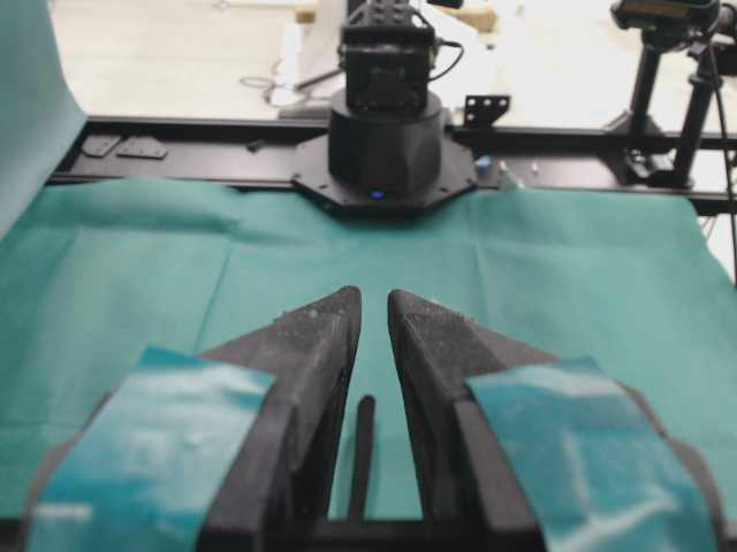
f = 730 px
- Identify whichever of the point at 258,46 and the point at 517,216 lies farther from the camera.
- The point at 258,46 is the farther one.
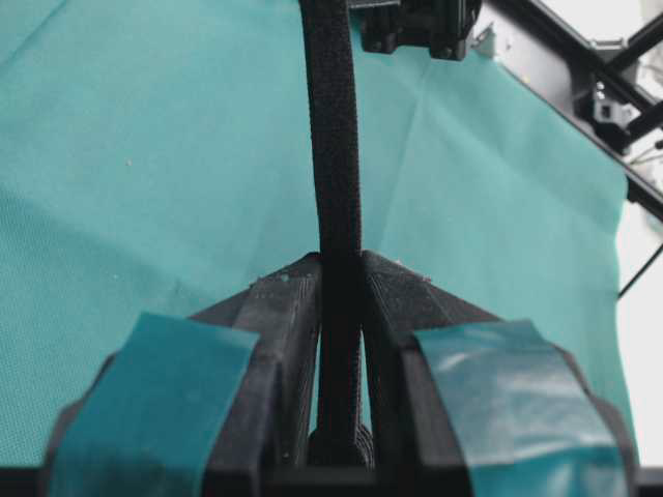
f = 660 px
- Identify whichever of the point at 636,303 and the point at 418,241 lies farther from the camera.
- The point at 636,303 is the farther one.
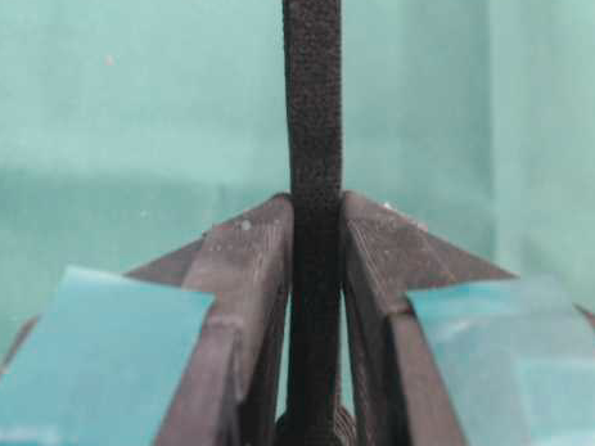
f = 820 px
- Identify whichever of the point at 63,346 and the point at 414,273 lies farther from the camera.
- The point at 414,273 is the farther one.
